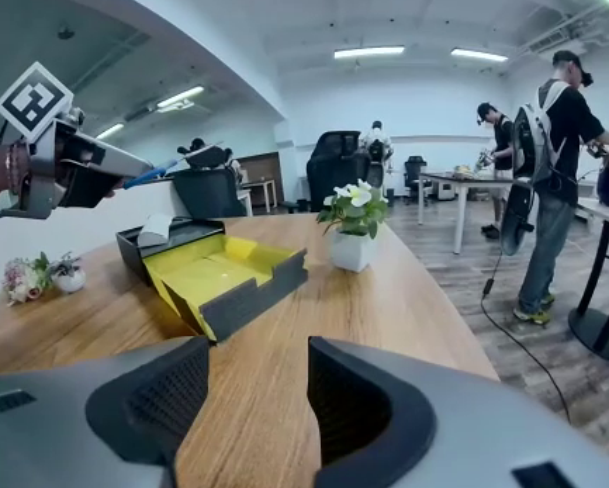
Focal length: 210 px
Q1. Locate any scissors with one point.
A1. This photo doesn't show any scissors.

Q2. Find which of the point at [236, 61] and the point at [402, 72] lies farther from the camera. Tell me briefly.
A2. The point at [402, 72] is further away.

Q3. Compute the depth of the box at [220, 272] in camera coordinates. Tell me briefly.
A3. Approximately 373 mm.

Q4. Not the pixel distance, the real one: how far is the point at [301, 357] from the point at [281, 168]? Tell me briefly.
A4. It's about 4892 mm.

